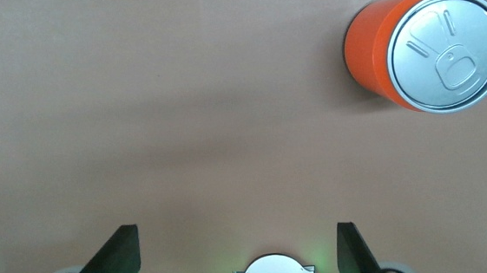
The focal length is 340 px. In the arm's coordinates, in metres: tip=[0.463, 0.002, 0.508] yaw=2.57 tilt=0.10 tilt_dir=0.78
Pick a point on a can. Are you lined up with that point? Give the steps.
Can: pixel (424, 54)
Where the gripper would land: (258, 80)
Offset right in the picture: about 0.229 m
Offset up in the picture: about 0.062 m
Picture right, in the arm's axes = (cos(yaw), sin(yaw)) = (cos(2.57), sin(2.57)) = (-0.841, 0.541)
Picture up, in the arm's axes = (-sin(yaw), cos(yaw)) = (-0.541, -0.841)
Move = offset right * picture right + offset up * picture up = 0.229 * (-0.841, 0.541) + 0.062 * (-0.541, -0.841) = (-0.226, 0.072) m
Goal = tip + move = (0.463, 0.002) + (-0.226, 0.072) = (0.237, 0.074) m
Length of the move = sqrt((-0.226)^2 + 0.072^2) = 0.237 m
Lined up (within 0.02 m)? 0.237 >= 0.02, so no
